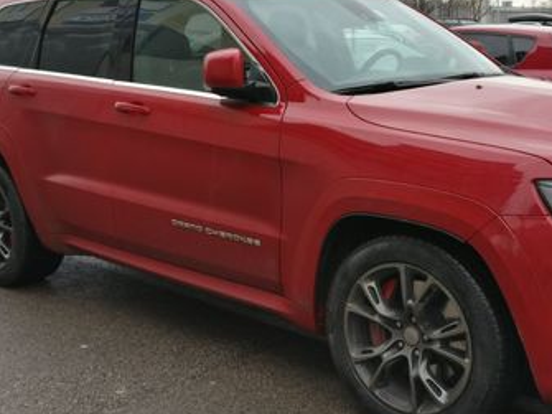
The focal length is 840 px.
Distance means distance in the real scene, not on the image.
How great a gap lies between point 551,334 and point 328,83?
1396mm

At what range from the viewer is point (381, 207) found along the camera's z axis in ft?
10.1

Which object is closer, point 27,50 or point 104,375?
point 104,375

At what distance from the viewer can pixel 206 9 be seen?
392 centimetres

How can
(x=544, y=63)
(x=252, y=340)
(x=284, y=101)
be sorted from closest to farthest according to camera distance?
(x=284, y=101) → (x=252, y=340) → (x=544, y=63)

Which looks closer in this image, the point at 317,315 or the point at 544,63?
the point at 317,315

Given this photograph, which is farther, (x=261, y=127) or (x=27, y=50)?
(x=27, y=50)

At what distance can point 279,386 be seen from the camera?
378 centimetres

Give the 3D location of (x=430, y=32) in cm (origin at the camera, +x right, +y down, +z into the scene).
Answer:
(82, -93, 438)

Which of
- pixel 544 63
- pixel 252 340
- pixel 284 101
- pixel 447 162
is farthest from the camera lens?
pixel 544 63

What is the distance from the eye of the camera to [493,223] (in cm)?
279

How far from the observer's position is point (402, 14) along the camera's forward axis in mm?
4445

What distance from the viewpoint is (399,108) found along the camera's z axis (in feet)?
10.5

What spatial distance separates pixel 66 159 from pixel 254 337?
1.37m

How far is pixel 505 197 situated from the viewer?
9.08 feet

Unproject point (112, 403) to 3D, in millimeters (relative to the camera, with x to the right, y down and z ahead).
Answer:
(-689, 835, 3708)

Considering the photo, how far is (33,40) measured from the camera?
4948 millimetres

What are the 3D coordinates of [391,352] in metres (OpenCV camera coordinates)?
(0.45, 0.57, 3.26)

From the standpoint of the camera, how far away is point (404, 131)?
307cm

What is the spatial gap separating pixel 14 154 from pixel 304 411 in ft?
7.89

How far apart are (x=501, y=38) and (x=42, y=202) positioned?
19.5 feet

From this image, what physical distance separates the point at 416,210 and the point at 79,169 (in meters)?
2.16

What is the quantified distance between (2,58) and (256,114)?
89.7 inches
